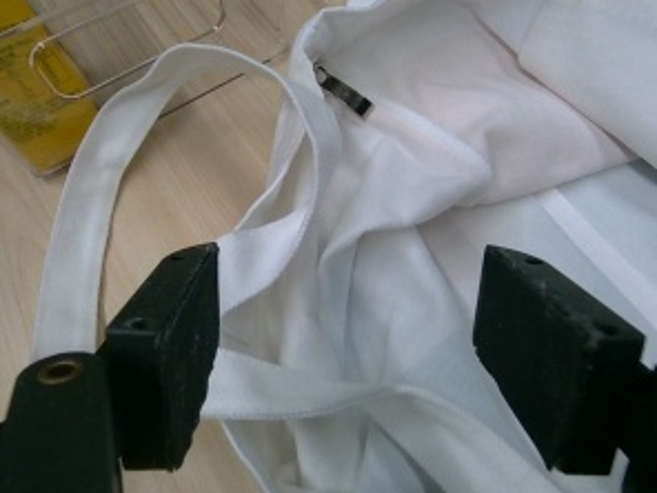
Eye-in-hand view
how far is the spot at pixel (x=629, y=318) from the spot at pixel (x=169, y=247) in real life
19.5 cm
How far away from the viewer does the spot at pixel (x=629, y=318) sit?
19.8 cm
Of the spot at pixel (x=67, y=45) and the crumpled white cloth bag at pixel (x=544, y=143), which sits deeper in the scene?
the spot at pixel (x=67, y=45)
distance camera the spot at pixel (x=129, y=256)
21.7 cm
